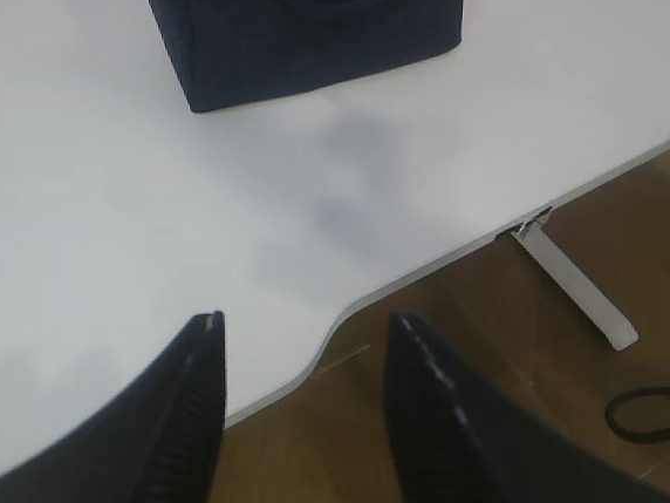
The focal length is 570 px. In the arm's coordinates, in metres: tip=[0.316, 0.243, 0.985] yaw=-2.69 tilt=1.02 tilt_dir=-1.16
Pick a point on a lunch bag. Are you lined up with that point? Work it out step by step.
Lunch bag: pixel (307, 12)
Where the gripper would land if lowered straight down: below the image
Offset right in the image ≈ 0.009 m
Offset up in the image ≈ 0.316 m
Image right, in the arm's axes = (cos(yaw), sin(yaw)) = (cos(-2.69), sin(-2.69)) = (-0.900, -0.436)
Image up, in the arm's axes = (-sin(yaw), cos(yaw)) = (0.436, -0.900)
Move = offset right × image right + offset up × image up = 0.009 × (-0.900, -0.436) + 0.316 × (0.436, -0.900) = (0.130, -0.288) m
New position = tip + move = (0.316, 0.243) + (0.130, -0.288) = (0.446, -0.045) m
Length of the move = √(0.130² + (-0.288)²) = 0.316 m
Lined up (within 0.02 m)? 0.316 ≥ 0.02, so no
